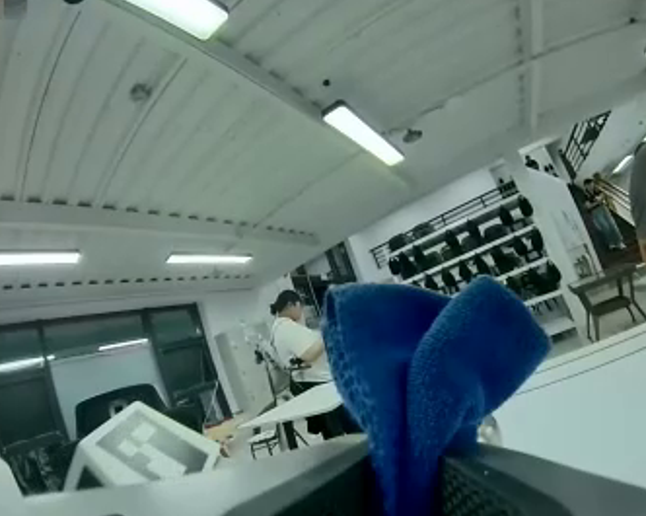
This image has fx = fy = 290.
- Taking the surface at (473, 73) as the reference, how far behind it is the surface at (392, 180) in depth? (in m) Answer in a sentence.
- The range offset of the surface at (392, 180) beyond the surface at (473, 73) is 1.44 m.
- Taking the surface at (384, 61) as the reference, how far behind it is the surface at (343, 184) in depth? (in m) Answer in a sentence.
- The range offset of the surface at (343, 184) beyond the surface at (384, 61) is 1.69 m.
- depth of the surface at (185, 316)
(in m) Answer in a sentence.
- Relative to the camera, the surface at (185, 316) sits at a depth of 5.16 m.
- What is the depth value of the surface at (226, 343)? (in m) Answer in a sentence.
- The camera sees the surface at (226, 343) at a depth of 4.88 m.
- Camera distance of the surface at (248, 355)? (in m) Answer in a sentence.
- The surface at (248, 355) is at a depth of 4.93 m.
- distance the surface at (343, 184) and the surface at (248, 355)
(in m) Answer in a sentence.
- Between the surface at (343, 184) and the surface at (248, 355), the distance is 3.21 m.
